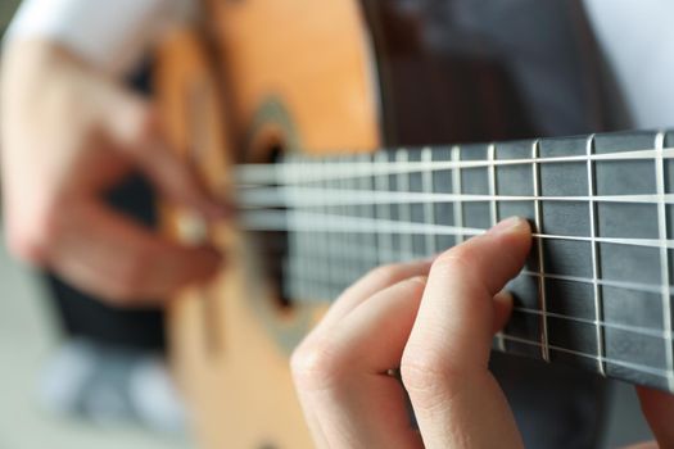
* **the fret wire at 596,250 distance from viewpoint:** 12.4 inches
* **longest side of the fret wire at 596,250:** 2.4 inches
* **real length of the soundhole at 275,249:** 2.7 inches
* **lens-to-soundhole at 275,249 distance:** 20.1 inches
